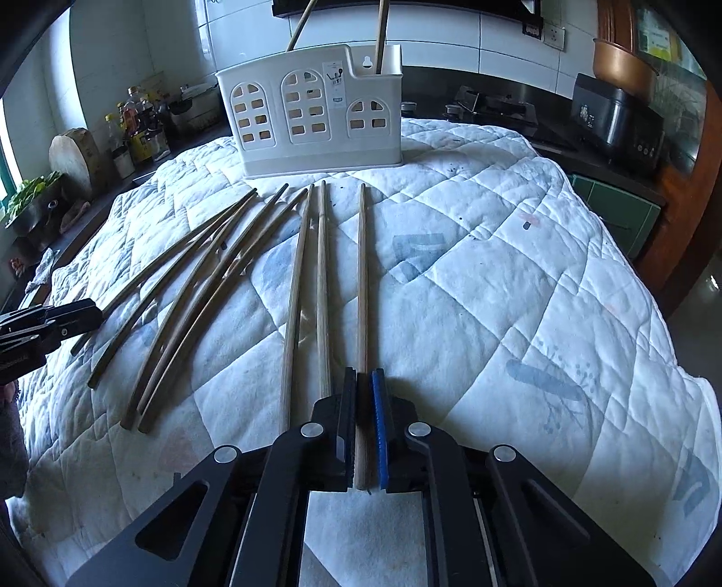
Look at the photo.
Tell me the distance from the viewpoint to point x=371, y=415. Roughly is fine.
Around 11 cm.

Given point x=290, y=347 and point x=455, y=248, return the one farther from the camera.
Point x=455, y=248.

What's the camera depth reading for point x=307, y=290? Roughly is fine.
Around 17 cm.

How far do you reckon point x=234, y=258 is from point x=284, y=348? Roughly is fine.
Around 9 cm.

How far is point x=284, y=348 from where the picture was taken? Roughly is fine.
Around 14 cm.

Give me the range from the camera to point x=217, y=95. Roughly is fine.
Around 70 cm.

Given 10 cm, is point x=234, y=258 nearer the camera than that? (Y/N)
N.

